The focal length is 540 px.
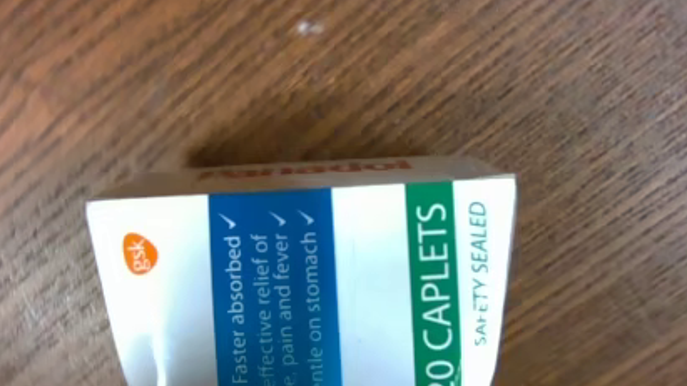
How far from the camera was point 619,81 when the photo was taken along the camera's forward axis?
92 millimetres

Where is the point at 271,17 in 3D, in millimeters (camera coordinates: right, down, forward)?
(-12, -29, 88)

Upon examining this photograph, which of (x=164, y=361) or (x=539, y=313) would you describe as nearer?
(x=164, y=361)

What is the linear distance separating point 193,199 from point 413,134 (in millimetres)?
41

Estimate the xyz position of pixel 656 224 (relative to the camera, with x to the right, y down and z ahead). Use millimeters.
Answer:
(55, 6, 96)

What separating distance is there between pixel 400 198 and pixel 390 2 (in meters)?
0.037

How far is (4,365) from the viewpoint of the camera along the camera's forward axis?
98 mm

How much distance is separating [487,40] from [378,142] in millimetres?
24

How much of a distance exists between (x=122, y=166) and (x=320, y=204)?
0.043 meters

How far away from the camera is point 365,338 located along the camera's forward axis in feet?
0.226

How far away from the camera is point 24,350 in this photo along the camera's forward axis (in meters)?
0.097

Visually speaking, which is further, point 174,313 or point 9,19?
point 9,19

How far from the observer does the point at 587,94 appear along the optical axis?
9.2 centimetres

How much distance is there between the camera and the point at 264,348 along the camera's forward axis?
6.8cm

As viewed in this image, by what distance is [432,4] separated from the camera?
0.089 m

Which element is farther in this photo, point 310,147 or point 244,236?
point 310,147

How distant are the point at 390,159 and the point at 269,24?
3.0 cm

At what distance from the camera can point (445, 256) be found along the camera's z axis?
0.228ft

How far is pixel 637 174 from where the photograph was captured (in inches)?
3.72

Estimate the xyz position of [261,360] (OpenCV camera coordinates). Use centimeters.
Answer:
(-1.0, 2.1, 6.8)
